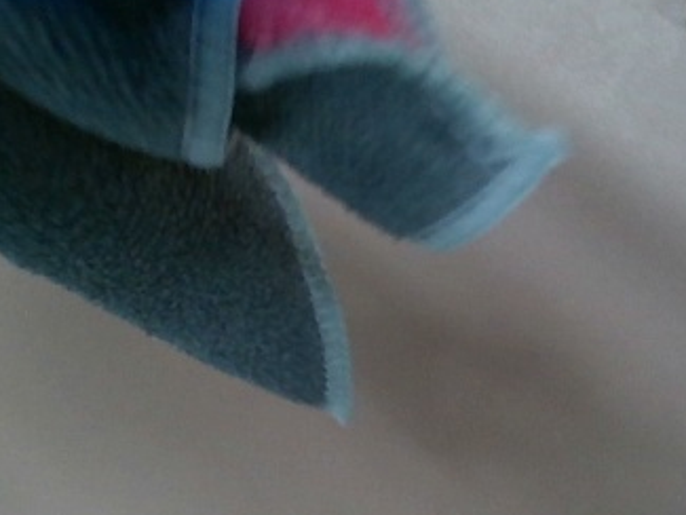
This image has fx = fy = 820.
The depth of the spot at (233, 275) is 20cm.
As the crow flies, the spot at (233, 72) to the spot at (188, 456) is 30cm.
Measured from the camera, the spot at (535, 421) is 35cm away.
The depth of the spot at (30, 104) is 15cm.
